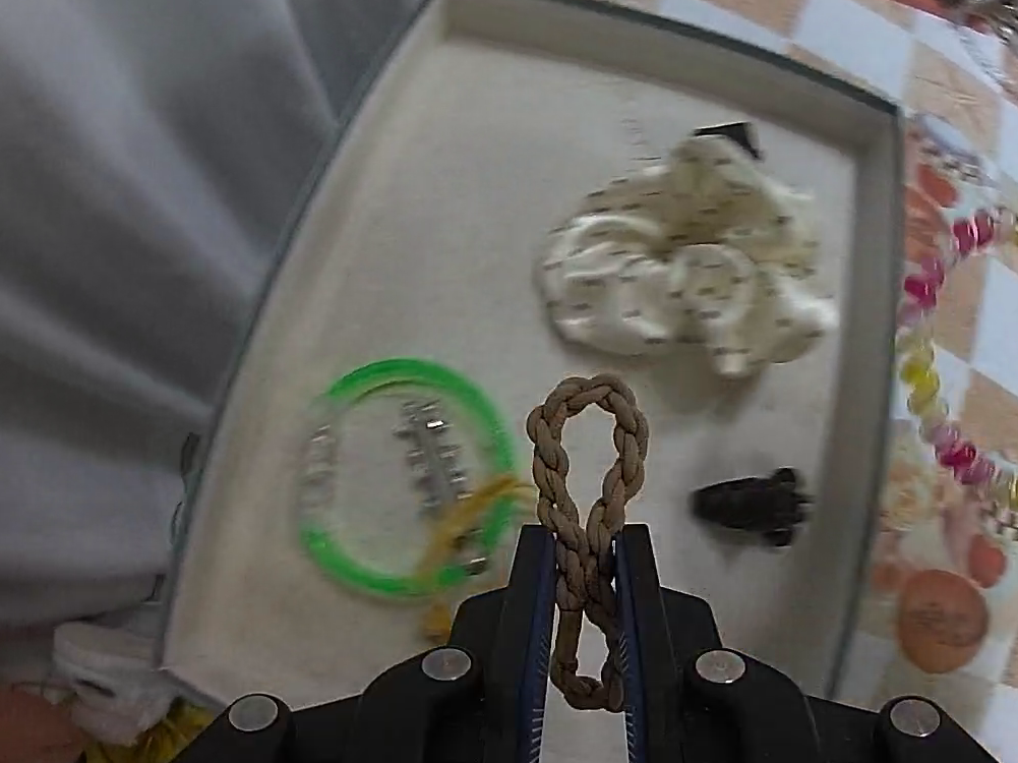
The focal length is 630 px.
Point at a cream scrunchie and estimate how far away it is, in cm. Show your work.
Position in the image: (682, 269)
Edge pixels: (577, 346), (807, 207)
Size in the image = √((807 − 577)² + (346 − 207)²) = 269 px
True size ≈ 9.0 cm
Depth = focal length × true size / size in the image = 630 × 9.0 / 269 = 21.1 cm
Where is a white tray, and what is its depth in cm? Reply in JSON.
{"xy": [398, 177], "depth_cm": 23.5}
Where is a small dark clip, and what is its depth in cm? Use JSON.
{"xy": [754, 508], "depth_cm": 19.7}
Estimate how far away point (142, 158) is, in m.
0.35
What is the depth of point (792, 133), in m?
0.26
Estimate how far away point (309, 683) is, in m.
0.19
